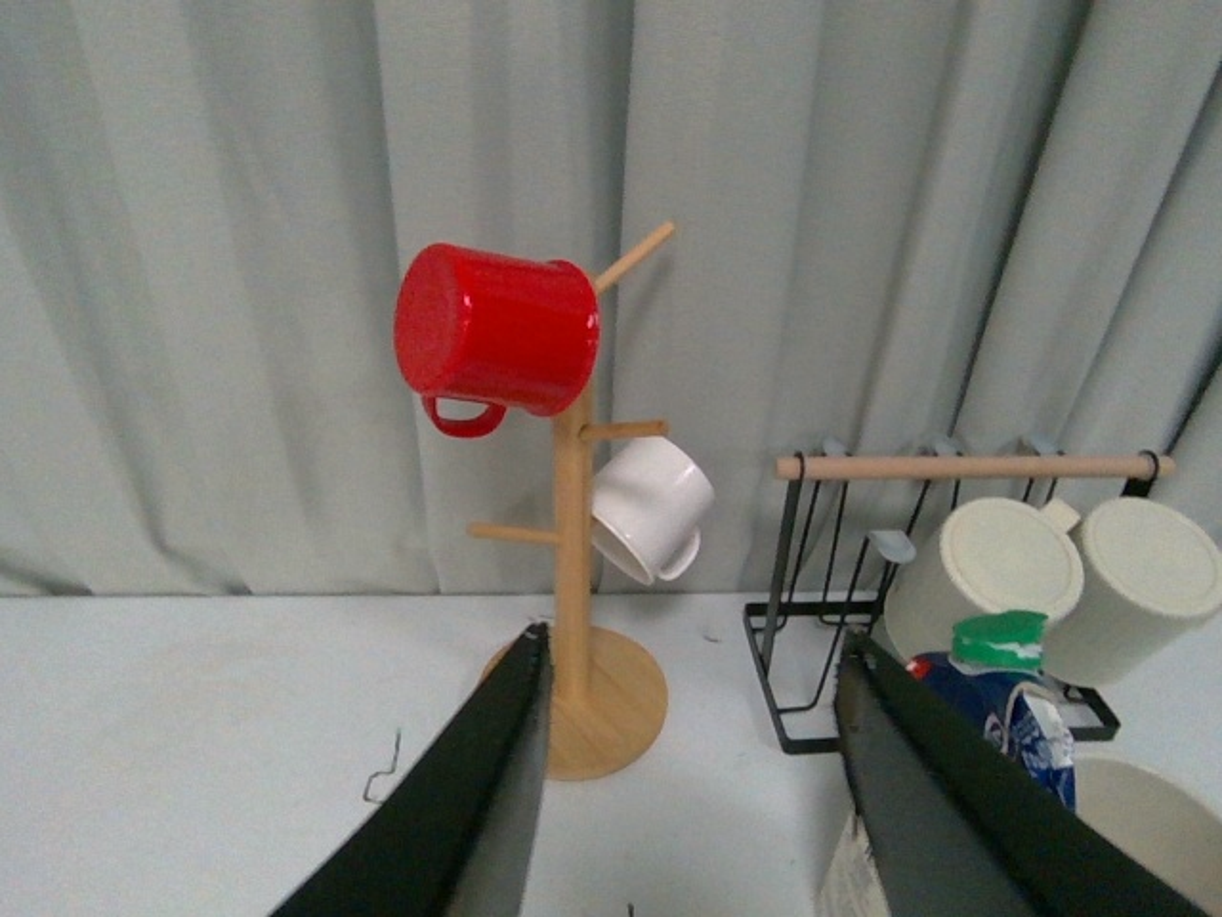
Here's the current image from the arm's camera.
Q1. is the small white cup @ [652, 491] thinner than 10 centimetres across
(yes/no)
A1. yes

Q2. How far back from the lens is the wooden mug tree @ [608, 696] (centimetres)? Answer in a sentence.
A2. The wooden mug tree @ [608, 696] is at a depth of 49.7 centimetres.

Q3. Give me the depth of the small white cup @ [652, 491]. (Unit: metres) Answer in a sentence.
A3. The camera is separated from the small white cup @ [652, 491] by 0.442 metres.

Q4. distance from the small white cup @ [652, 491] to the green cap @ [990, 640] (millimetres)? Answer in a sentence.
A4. The green cap @ [990, 640] lies at a distance from the small white cup @ [652, 491] of about 208 millimetres.

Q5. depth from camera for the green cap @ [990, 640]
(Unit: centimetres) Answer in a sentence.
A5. Measured from the camera, the green cap @ [990, 640] is 27.6 centimetres away.

